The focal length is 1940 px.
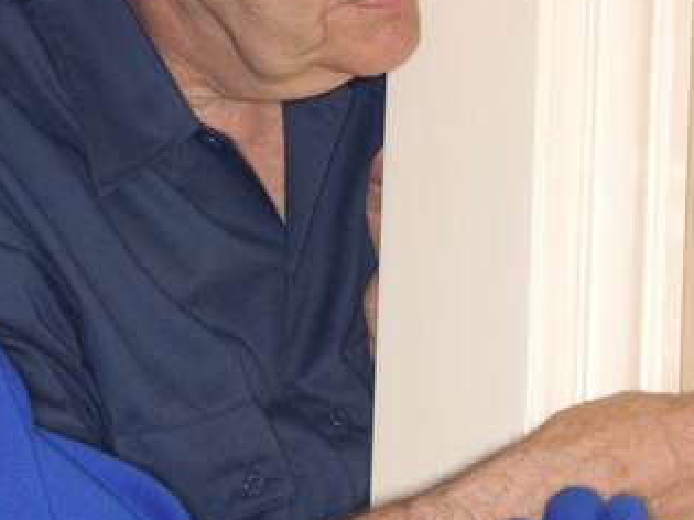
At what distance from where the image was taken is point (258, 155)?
156cm

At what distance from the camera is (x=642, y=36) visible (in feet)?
3.91

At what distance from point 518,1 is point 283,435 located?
42 centimetres

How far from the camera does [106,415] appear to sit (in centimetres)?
139

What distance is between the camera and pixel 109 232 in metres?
1.41

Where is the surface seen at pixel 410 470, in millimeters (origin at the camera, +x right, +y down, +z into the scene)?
(42, 138, 1282)

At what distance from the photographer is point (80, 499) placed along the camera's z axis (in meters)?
1.12

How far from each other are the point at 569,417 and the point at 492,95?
0.68 ft

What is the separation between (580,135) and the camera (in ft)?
3.90

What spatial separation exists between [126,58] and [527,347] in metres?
0.43

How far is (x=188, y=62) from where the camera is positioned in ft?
5.01

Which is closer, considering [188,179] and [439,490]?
[439,490]

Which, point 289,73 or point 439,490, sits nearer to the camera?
point 439,490

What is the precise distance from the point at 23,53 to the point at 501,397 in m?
0.47

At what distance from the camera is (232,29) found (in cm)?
145

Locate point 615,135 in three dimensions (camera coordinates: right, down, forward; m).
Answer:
(0.16, -0.08, 1.19)

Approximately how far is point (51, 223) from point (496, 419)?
369mm

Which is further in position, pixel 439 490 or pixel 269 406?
pixel 269 406

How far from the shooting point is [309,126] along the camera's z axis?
155cm

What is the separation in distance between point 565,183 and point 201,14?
40cm

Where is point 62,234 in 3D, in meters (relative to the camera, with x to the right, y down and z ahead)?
(-0.20, -0.02, 1.39)
